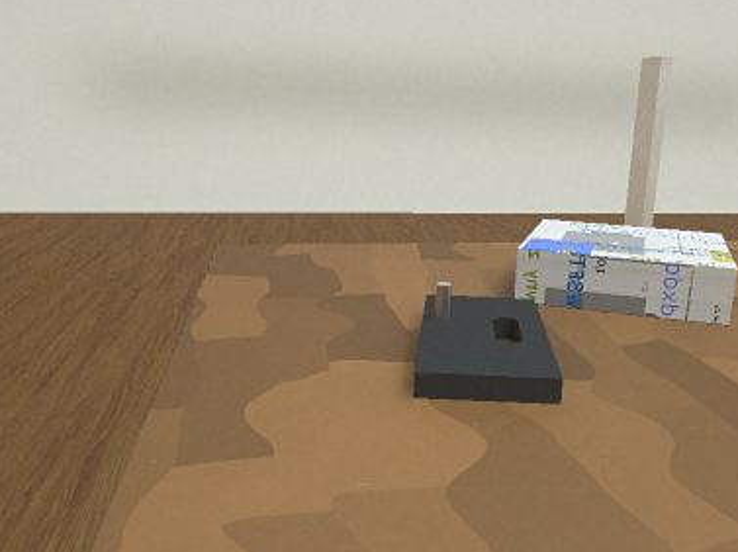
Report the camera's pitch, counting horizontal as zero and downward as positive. 14°.
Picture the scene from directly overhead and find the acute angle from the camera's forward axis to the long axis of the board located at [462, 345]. 7°.
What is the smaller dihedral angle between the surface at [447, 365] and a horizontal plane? 2°.
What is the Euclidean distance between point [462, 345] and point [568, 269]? 15 cm.
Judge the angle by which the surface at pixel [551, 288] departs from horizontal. 90°.
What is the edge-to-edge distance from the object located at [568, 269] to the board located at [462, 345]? 3 cm.
